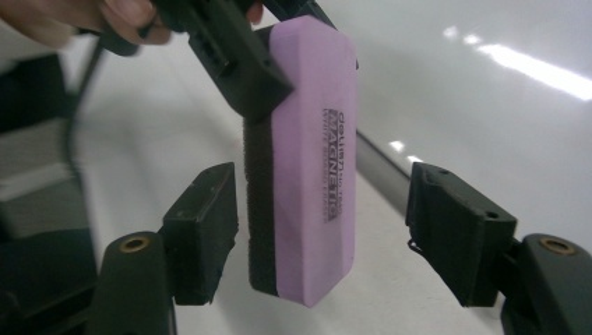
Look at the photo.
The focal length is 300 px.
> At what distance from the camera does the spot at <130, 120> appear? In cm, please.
about 29.5 centimetres
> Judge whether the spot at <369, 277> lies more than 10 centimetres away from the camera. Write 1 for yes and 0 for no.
1
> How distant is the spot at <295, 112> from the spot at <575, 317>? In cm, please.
about 9.0 centimetres
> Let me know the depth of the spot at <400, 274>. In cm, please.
about 18.5 centimetres
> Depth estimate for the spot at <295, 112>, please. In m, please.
about 0.112 metres
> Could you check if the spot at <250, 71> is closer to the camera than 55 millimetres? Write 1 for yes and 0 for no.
0
